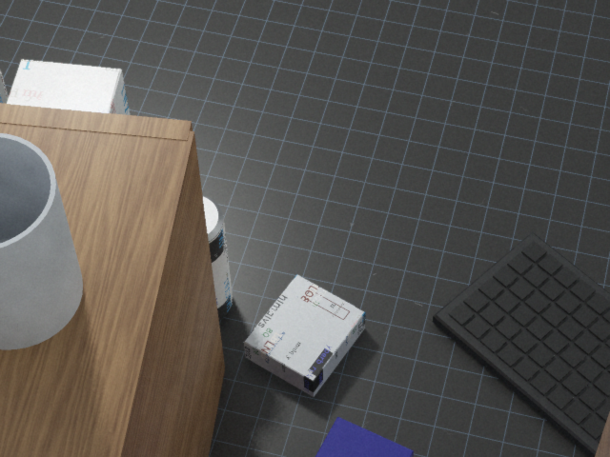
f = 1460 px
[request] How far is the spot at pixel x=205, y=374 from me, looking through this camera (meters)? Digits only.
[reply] 1.16
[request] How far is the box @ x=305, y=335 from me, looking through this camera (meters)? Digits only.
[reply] 1.25
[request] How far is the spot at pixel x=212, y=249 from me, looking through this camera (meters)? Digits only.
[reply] 1.20
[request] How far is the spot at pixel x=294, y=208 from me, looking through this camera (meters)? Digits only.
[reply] 1.36
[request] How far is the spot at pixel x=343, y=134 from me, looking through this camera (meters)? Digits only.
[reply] 1.41
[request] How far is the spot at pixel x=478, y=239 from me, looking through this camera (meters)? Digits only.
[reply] 1.34
